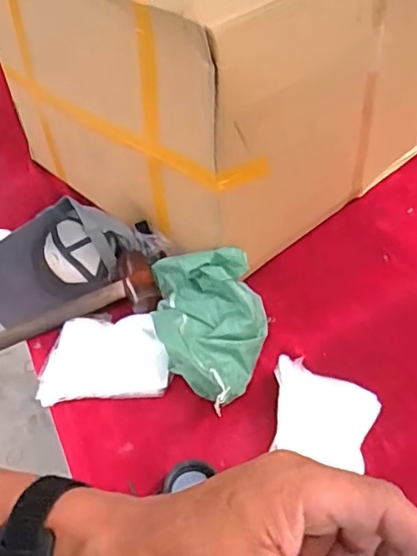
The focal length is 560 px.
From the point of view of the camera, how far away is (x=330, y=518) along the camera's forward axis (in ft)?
0.800

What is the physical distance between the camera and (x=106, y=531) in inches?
10.02

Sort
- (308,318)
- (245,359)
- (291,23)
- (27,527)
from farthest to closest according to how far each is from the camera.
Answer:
1. (308,318)
2. (245,359)
3. (291,23)
4. (27,527)

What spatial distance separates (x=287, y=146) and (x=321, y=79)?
0.104 metres

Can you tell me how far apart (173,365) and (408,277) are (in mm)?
424

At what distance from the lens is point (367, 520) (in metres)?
0.238

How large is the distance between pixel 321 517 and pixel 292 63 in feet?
1.984

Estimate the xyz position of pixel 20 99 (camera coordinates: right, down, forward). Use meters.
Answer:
(-0.363, -0.344, 1.057)

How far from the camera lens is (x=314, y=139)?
2.607 feet

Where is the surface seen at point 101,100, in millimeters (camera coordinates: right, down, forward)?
(-181, -299, 923)

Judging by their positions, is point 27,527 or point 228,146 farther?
point 228,146

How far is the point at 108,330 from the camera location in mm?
851

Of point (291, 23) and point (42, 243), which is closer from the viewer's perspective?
point (291, 23)

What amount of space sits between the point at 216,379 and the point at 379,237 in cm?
43.7

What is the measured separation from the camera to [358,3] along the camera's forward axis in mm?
758

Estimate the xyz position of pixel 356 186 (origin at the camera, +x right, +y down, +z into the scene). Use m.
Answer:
(0.271, -0.167, 1.012)

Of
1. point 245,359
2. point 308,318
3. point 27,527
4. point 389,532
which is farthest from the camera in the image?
point 308,318

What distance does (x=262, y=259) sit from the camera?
0.906 meters

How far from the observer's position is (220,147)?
695 mm

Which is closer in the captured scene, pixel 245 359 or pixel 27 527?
pixel 27 527

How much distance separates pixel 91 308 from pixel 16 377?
923 millimetres

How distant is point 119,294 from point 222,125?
326 millimetres

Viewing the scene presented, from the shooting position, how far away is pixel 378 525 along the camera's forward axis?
23.7cm
